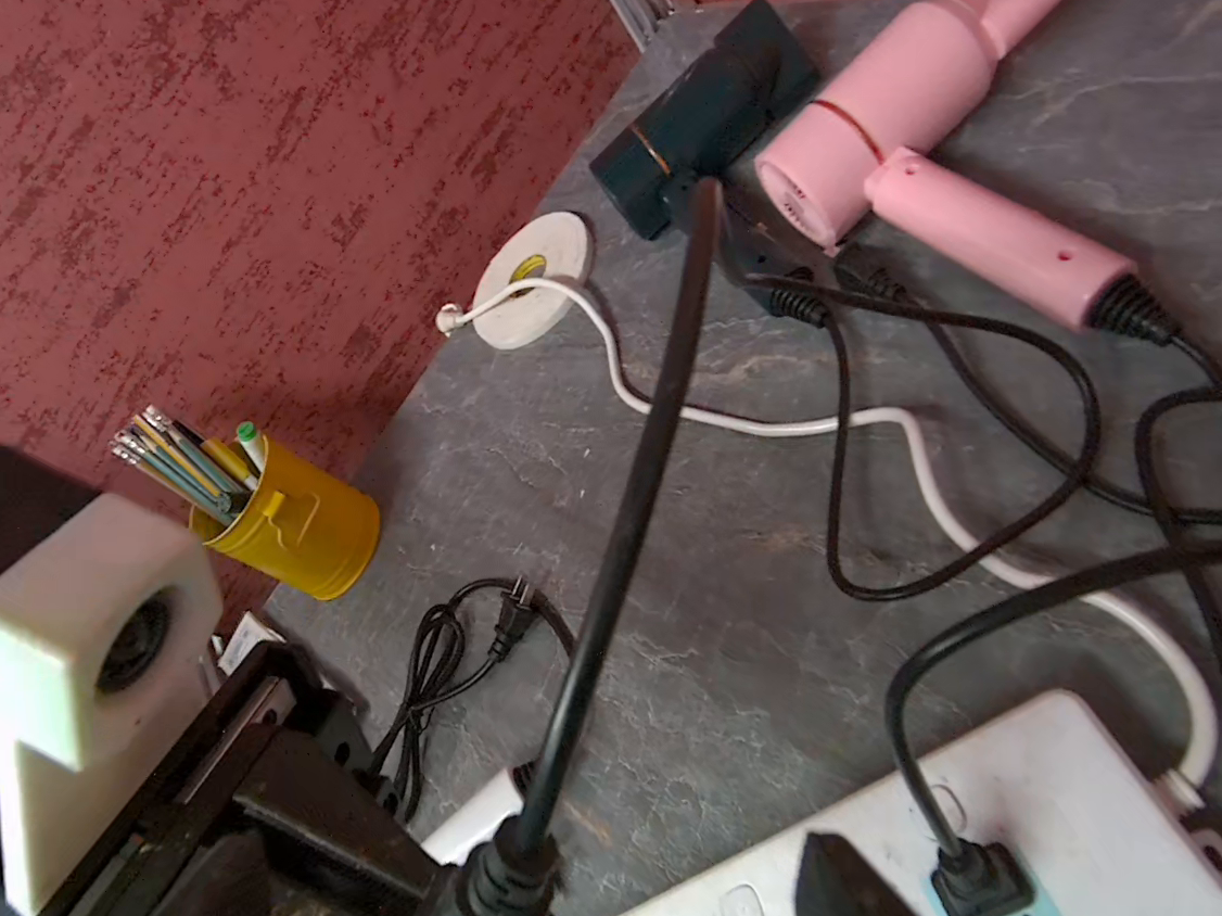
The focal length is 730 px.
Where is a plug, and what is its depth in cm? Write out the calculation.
Position in the image: (982, 885)
Opposite edges: (938, 900), (1016, 861)
Size in the image = √((1016 - 938)² + (900 - 861)²) = 87 px
Actual size ≈ 2.8 cm
Depth = focal length × actual size / size in the image = 730 × 2.8 / 87 = 23.5 cm
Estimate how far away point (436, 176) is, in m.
0.69
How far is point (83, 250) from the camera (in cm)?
55.7
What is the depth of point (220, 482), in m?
0.56
